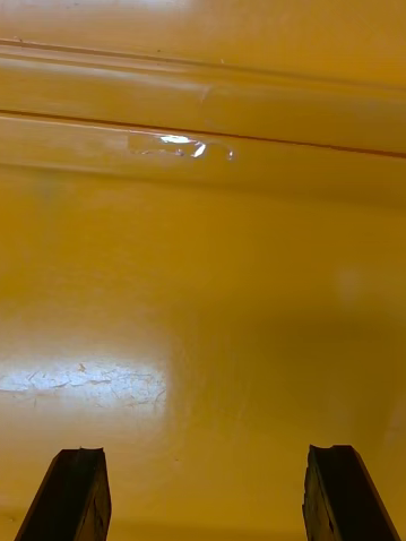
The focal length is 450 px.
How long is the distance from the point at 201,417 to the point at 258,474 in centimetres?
5.3

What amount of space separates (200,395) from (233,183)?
0.12 m

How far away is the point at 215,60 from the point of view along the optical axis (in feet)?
0.58

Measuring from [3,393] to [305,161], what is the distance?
0.20 m

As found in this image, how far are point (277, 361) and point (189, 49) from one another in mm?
155

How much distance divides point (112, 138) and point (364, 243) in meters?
0.12

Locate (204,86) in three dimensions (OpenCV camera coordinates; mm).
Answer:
(0, -76, 180)

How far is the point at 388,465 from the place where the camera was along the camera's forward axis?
0.26m

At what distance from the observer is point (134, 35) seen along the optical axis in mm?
175

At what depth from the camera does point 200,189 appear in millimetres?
199

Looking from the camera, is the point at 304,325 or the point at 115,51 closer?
the point at 115,51

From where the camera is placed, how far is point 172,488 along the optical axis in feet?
0.88

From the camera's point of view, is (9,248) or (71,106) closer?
(71,106)

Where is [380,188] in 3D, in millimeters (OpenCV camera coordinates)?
(79, -36, 195)

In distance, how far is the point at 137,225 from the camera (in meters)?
0.21

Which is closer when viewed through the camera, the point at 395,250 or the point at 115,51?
the point at 115,51

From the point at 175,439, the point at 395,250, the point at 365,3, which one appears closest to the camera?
the point at 365,3

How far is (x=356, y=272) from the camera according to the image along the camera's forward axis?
0.21 meters

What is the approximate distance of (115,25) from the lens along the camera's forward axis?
0.572ft

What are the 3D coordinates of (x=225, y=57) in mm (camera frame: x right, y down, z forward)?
(9, -87, 178)

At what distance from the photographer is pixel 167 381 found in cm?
23.9

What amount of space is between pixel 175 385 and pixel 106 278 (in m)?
0.07

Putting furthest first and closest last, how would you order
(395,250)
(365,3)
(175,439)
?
1. (175,439)
2. (395,250)
3. (365,3)
